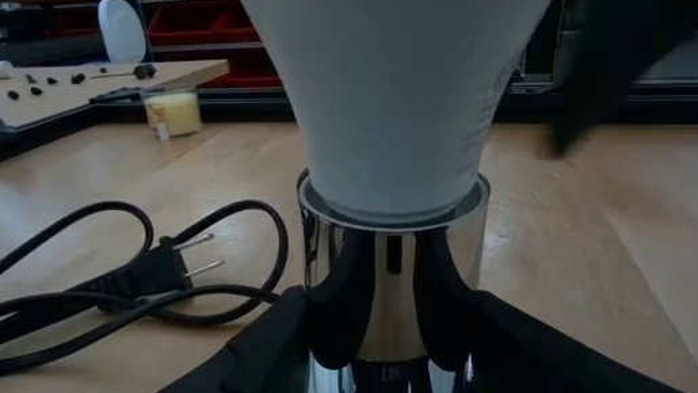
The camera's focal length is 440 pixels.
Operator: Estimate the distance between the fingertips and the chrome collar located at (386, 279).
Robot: 2.9 centimeters
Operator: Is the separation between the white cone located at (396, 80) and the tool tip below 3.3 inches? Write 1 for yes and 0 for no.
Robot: 1
